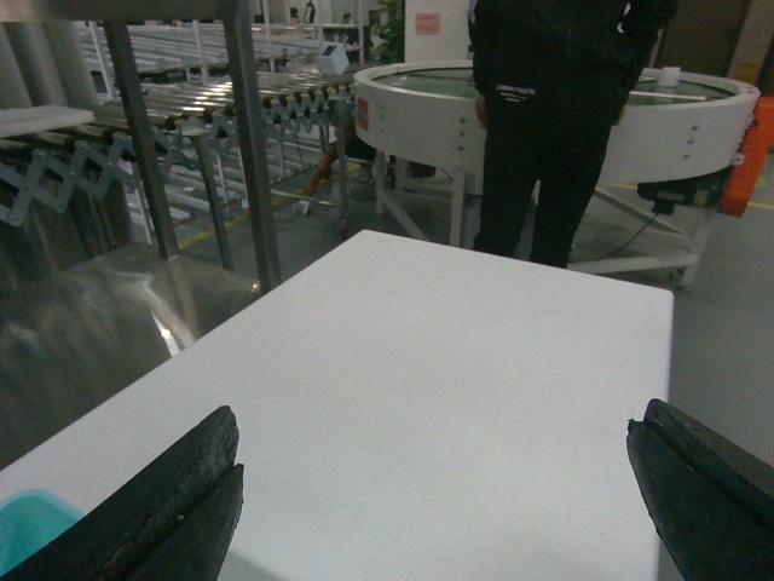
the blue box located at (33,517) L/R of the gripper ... left
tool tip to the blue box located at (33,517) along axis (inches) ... 3.8
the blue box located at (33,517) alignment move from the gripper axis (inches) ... left 8.2 and down 6.5
